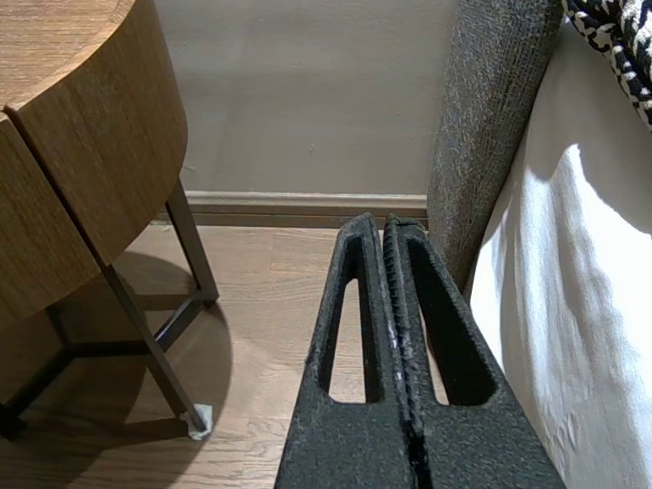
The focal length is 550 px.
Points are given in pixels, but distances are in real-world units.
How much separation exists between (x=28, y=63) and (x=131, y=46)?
0.07 meters

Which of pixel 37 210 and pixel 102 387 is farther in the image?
pixel 102 387

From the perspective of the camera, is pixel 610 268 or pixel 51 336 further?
pixel 51 336

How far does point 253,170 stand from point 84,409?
54.2cm

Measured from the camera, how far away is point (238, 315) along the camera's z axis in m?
1.07

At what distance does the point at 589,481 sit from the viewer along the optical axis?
31.1 cm

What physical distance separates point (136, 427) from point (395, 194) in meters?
0.64

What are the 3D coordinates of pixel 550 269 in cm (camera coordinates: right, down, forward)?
(15.1, 1.7, 36.1)

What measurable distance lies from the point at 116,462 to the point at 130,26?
0.74 meters

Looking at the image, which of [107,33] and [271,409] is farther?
[271,409]

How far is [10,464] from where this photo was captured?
0.87m

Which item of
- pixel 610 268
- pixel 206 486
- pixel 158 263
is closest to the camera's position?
pixel 610 268

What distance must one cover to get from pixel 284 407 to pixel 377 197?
448 millimetres

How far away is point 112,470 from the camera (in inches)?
33.86

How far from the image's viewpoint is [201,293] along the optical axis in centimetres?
104.8

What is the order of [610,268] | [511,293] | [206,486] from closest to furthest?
[610,268] → [511,293] → [206,486]

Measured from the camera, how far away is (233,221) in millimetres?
1236

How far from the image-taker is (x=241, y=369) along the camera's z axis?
98.9 centimetres

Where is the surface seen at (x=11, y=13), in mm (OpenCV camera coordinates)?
(-235, -172, 398)

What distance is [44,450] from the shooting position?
2.917 ft

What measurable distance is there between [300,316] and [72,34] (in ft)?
2.50

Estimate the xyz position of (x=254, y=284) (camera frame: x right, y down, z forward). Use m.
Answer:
(-0.149, 0.085, 1.131)

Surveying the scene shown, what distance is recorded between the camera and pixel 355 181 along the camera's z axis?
1053mm
